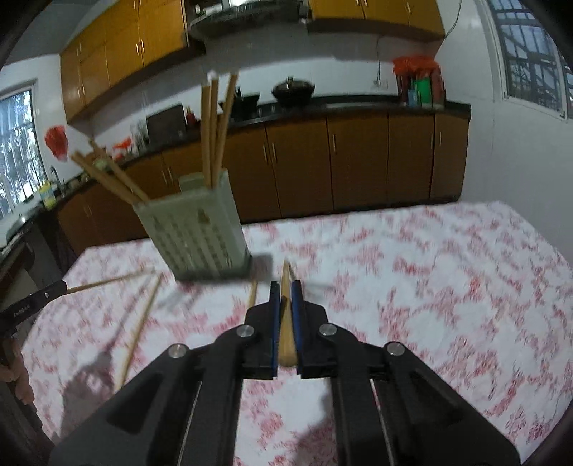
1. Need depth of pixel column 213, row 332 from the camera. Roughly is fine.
Roughly 9 in.
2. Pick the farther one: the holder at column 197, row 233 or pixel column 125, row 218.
Pixel column 125, row 218.
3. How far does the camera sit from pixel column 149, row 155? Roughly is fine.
Roughly 52 in.
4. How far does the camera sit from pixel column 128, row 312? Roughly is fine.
Roughly 11 in.
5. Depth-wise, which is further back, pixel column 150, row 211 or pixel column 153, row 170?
Pixel column 153, row 170.
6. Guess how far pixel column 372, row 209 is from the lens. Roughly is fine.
Roughly 61 in.
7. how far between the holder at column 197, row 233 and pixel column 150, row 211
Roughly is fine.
Roughly 3 in.
